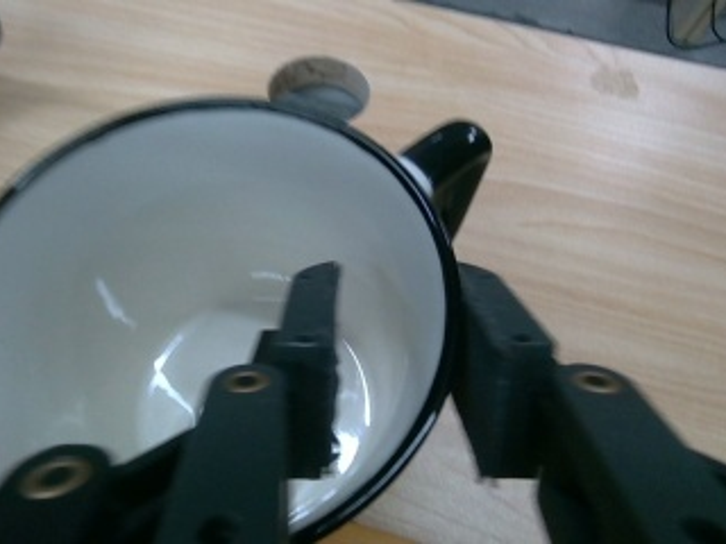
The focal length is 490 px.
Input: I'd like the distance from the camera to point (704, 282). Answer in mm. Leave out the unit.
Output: 206
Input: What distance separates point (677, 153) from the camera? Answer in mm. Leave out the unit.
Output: 240
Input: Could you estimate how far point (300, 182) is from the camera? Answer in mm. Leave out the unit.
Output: 134
